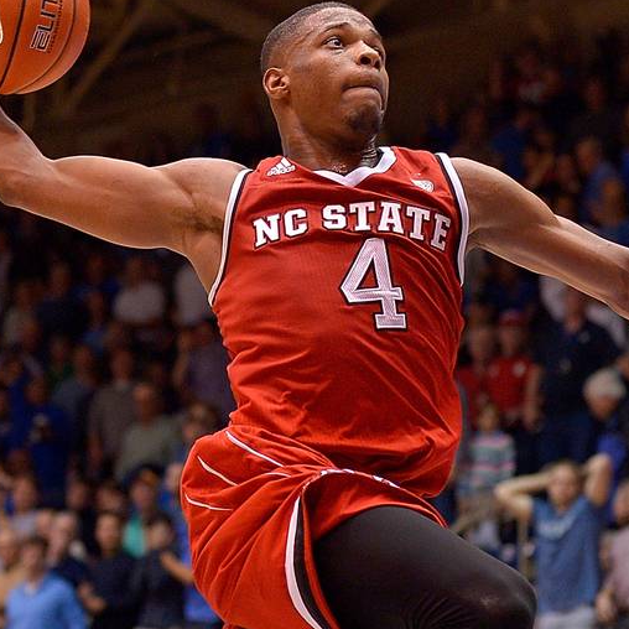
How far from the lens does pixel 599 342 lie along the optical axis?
16.4 meters

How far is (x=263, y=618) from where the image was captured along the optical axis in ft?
17.9

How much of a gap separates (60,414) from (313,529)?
14.6 meters

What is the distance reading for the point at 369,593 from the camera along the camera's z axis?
5.29m

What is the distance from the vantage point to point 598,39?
21132 millimetres

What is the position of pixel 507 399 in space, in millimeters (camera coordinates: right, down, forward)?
(1241, 547, 16766)

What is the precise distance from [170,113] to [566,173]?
23.5ft

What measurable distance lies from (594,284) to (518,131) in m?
14.0

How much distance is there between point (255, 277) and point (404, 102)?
17376 mm

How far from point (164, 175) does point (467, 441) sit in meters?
11.3

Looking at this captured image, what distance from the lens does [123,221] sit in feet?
18.6

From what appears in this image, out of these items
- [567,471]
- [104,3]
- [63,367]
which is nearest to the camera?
[567,471]

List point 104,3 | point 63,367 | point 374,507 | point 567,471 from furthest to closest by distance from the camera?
point 104,3 > point 63,367 > point 567,471 > point 374,507

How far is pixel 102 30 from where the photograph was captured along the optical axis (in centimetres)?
2497

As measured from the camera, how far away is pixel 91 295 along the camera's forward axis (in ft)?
69.1

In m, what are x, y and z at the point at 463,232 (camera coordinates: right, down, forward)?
(0.33, -0.18, 5.76)

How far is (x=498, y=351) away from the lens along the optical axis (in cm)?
1731

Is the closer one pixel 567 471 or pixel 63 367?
pixel 567 471

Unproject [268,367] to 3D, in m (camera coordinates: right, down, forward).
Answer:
(-0.10, 0.11, 5.55)

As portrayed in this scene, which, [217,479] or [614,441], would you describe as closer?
[217,479]

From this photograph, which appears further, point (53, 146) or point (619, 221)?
point (53, 146)

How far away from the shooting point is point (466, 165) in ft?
19.1

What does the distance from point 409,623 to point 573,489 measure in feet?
31.7
